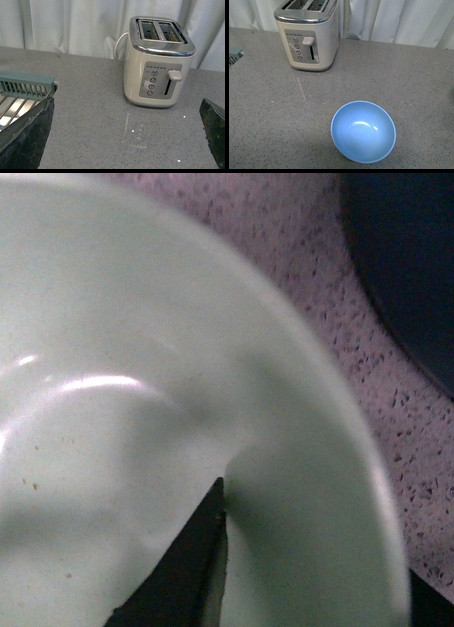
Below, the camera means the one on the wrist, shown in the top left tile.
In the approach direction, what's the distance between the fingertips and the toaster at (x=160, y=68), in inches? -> Roughly 10.6 in ahead of the tips.
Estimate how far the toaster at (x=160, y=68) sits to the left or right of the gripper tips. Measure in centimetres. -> I'd say 10.6 cm right.
